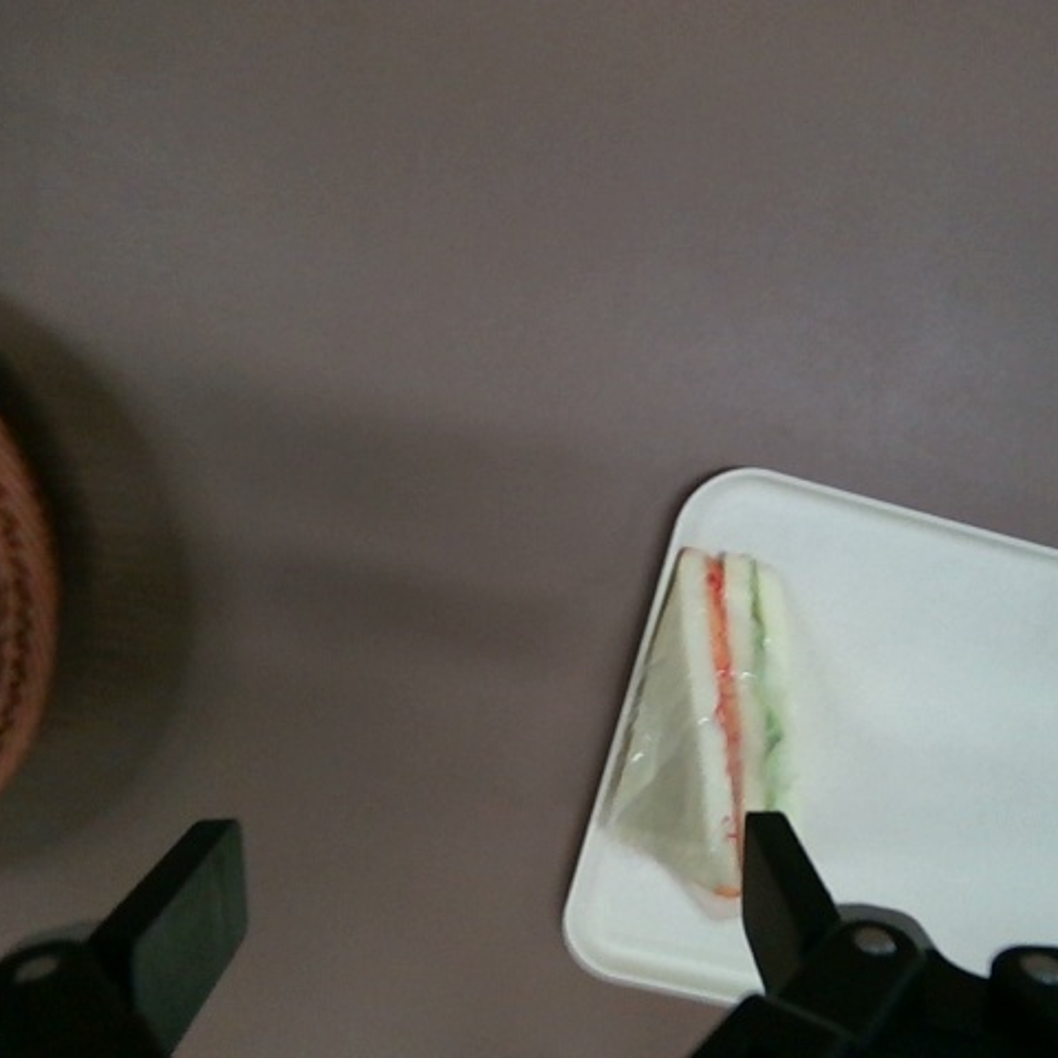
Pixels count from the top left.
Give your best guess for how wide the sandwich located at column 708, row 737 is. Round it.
About 8 cm across.
